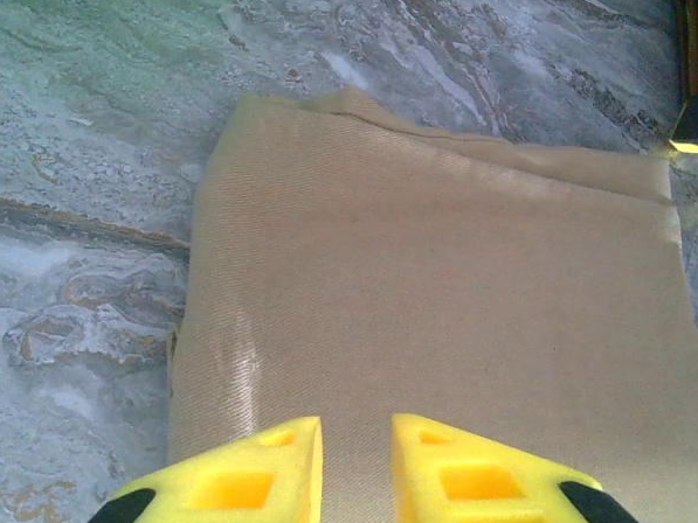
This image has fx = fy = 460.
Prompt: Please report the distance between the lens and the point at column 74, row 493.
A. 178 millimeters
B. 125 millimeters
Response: A. 178 millimeters

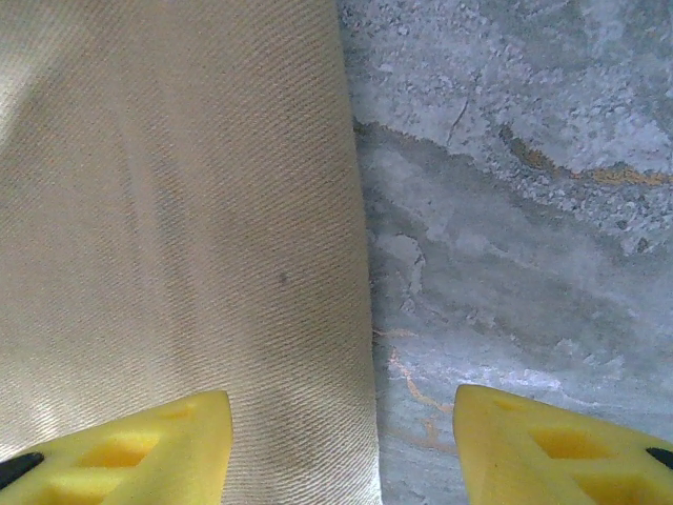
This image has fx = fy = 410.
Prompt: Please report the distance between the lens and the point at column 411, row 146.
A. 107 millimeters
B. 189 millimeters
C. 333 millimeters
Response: A. 107 millimeters

